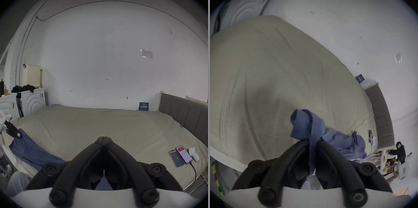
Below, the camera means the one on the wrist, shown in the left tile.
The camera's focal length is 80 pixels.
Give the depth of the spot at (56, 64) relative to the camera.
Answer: 1.21 m
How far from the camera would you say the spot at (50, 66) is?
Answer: 1.23 m
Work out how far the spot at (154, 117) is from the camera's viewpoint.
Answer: 0.82 m
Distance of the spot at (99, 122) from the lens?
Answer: 0.76 m
